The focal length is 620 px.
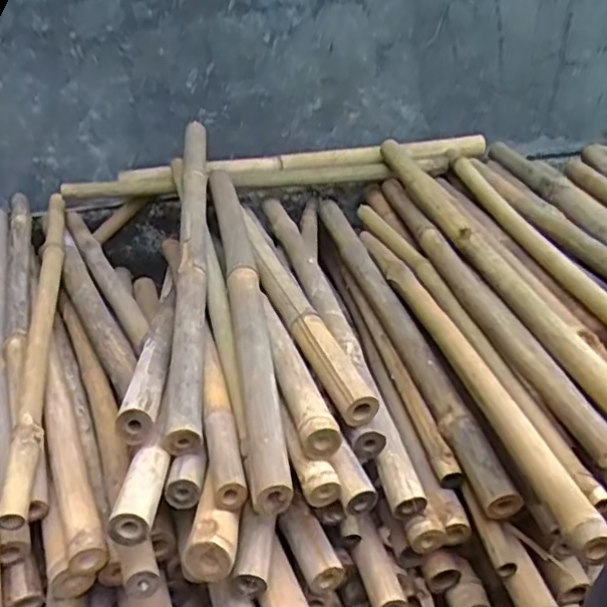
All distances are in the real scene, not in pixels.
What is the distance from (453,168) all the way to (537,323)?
39.2cm

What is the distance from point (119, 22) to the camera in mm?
914

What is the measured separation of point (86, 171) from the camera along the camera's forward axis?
101.9 cm

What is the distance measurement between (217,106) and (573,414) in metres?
0.700

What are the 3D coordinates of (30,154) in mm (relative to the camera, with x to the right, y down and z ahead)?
(-433, -237, 989)

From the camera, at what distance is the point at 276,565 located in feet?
1.843

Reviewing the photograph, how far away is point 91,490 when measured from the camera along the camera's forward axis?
59.6 cm

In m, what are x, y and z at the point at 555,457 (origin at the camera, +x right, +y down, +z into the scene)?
(0.230, 0.140, 0.566)

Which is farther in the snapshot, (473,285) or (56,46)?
(56,46)

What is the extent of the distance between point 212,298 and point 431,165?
470mm

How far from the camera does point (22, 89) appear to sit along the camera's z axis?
36.90 inches

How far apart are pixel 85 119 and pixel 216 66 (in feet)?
0.726

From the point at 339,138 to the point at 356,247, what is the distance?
0.702 feet

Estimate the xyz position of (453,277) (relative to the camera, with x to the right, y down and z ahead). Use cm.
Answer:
(19.3, -3.3, 79.7)

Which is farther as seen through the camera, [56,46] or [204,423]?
[56,46]

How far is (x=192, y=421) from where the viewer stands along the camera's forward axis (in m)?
0.560

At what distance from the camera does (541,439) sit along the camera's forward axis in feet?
1.937

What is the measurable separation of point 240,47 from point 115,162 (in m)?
0.272

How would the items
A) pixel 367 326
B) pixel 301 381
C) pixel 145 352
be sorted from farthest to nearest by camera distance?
pixel 367 326 → pixel 145 352 → pixel 301 381

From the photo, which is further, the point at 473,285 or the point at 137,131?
the point at 137,131

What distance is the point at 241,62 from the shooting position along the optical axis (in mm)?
968

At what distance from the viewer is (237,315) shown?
0.688m

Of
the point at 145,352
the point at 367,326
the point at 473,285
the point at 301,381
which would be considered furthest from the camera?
the point at 367,326
